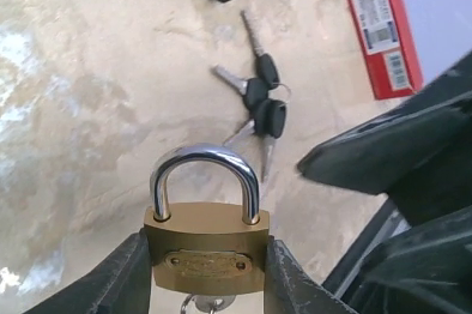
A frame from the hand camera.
(1) Which way in the image, up or down, should the robot move the padlock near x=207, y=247 to put it at the key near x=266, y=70?
Solution: up
(2) When the padlock is the comparison point, does the key sit closer to the camera or farther from it?
Solution: farther
(3) Is the 20mm opening of the gripper too small for the padlock?
Solution: Yes
